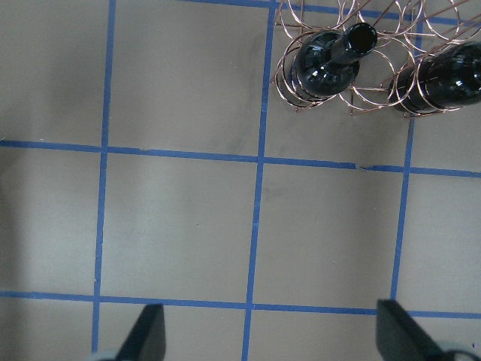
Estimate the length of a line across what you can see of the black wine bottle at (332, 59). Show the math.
Physical span ≈ 6.7 cm
Endpoints: (304, 41), (356, 74)
Span in the image = sqrt((356 - 304)^2 + (74 - 41)^2) = 62 px
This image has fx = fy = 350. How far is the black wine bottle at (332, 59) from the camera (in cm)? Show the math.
Distance from the camera = focal length * physical span / span in the image = 350 * 6.7 / 62 = 37.8 cm
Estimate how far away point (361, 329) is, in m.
0.576
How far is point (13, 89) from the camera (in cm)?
52.6
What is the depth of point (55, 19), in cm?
52.2
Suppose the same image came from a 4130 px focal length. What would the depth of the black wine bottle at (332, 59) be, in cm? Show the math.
Distance from the camera = focal length * physical span / span in the image = 4130 * 6.7 / 62 = 446.3 cm
